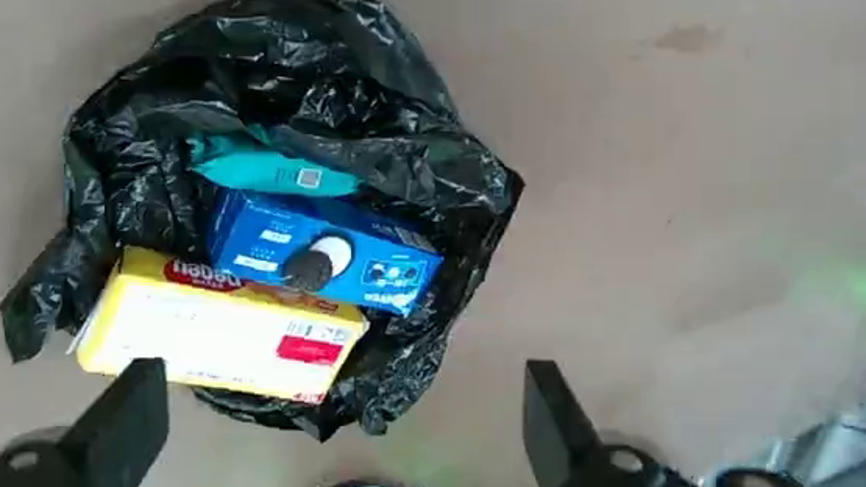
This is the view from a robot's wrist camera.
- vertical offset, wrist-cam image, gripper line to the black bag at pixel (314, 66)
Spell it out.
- up three inches
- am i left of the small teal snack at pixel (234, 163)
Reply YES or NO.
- NO
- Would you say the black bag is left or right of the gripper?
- left
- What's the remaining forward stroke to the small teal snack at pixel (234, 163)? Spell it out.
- ten inches
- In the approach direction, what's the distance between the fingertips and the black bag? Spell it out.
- nine inches
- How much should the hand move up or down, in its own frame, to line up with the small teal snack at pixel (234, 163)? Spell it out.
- up one inch
